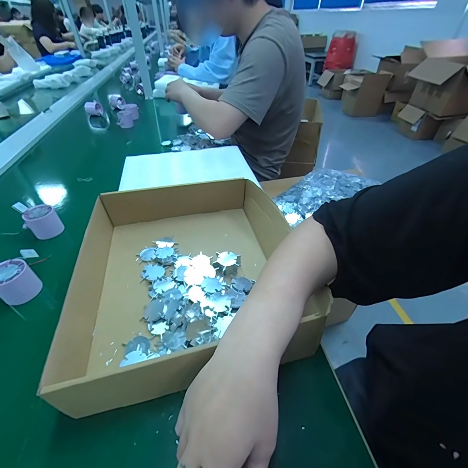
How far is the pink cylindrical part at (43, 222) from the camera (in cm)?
51.2
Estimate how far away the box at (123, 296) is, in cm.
40.3
